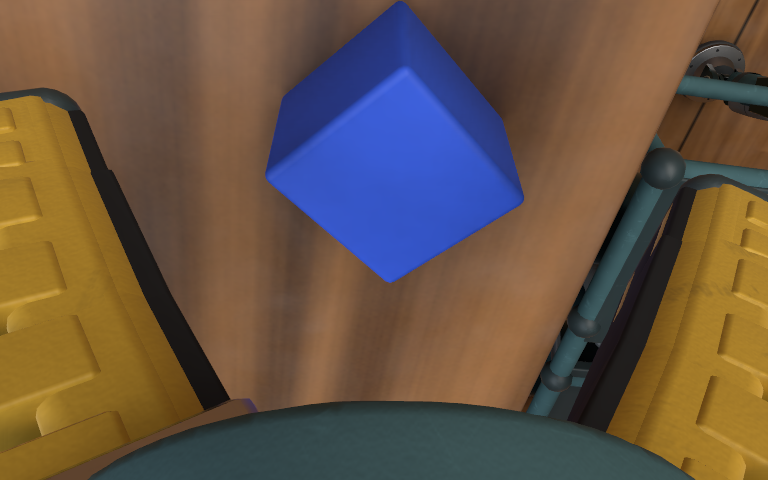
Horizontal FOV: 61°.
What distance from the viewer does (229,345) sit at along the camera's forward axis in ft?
0.790

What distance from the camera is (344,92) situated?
0.144 m

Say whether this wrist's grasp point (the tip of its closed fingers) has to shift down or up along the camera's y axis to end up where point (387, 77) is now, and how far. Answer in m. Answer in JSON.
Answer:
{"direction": "up", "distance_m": 0.028}

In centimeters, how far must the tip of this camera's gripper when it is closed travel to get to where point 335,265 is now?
9.9

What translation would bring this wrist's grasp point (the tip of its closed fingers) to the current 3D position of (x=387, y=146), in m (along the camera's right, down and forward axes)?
(0.001, -0.016, 0.023)

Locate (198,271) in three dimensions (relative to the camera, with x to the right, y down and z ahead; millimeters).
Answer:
(-61, 10, 217)

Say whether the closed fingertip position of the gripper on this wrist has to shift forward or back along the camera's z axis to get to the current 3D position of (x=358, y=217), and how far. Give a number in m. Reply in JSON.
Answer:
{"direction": "forward", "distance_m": 0.036}

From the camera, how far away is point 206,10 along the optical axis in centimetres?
16.0

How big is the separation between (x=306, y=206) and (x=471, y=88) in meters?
0.053

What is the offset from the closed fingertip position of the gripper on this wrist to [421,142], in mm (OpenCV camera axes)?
(8, -17, 22)

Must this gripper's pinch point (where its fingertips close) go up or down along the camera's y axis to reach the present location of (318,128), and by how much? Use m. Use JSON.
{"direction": "up", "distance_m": 0.020}

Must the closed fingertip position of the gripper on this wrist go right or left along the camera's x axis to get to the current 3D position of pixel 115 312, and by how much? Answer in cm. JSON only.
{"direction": "left", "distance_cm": 2.9}

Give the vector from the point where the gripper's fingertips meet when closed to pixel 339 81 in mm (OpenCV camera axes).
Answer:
(-10, -32, 32)

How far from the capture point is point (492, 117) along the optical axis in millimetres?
169

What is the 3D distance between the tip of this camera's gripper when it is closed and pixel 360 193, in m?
0.032

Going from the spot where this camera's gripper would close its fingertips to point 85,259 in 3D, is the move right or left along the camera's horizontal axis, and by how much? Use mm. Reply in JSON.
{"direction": "left", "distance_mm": 35}

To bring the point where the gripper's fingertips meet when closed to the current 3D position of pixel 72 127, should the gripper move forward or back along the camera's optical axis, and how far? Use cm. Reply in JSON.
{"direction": "back", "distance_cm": 1.9}

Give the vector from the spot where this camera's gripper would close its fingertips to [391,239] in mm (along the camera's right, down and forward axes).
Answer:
(2, 4, 40)

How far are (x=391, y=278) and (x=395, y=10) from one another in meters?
0.065

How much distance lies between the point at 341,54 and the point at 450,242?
0.053 meters
